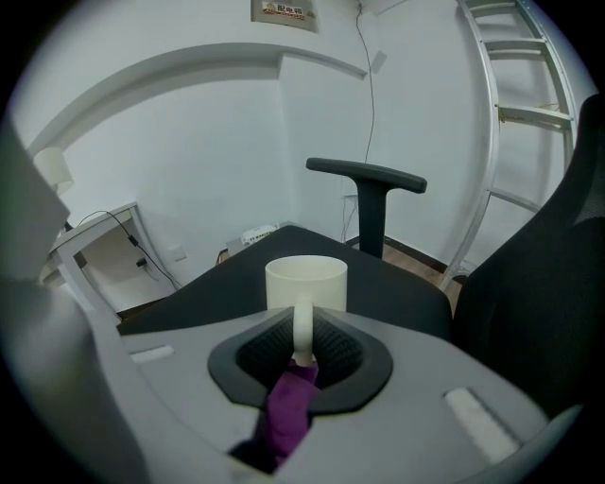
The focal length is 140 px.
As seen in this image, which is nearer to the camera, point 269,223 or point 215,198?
point 215,198

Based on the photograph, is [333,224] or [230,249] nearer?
[230,249]

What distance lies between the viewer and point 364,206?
267mm

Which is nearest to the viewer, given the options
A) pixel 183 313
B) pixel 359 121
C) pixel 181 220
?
pixel 183 313

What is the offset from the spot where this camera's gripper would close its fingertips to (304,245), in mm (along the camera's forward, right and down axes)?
(197, 5, -37)

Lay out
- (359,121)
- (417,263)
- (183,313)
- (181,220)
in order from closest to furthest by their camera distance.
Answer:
1. (183,313)
2. (181,220)
3. (359,121)
4. (417,263)

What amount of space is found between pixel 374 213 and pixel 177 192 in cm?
92.1

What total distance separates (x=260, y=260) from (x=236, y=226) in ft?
2.058

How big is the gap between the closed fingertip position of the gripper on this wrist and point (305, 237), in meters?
0.230

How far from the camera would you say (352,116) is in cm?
77.9

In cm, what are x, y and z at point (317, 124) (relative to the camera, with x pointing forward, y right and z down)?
(75.4, 7.2, -71.9)

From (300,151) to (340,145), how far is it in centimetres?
29.2

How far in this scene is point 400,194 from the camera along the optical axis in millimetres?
925

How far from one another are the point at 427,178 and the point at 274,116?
100.1cm

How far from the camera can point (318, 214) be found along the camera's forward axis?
97.2cm

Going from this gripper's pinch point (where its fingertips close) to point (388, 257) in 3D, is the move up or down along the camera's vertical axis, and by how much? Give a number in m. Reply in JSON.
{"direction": "down", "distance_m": 0.117}

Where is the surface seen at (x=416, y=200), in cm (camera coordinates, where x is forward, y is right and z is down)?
(84.2, 78.7, -26.3)

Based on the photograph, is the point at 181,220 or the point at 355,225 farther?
the point at 355,225

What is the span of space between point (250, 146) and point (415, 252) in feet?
4.721

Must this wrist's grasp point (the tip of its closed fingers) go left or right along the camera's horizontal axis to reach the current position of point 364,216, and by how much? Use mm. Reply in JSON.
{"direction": "right", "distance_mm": 126}

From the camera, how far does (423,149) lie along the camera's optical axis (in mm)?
627

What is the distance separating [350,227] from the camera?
1.096m

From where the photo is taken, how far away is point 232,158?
0.672 metres

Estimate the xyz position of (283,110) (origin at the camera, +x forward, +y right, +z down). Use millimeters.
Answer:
(671, -135, -763)

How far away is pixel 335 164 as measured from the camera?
0.268 metres

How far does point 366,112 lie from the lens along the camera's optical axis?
0.785m

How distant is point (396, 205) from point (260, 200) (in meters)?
0.996
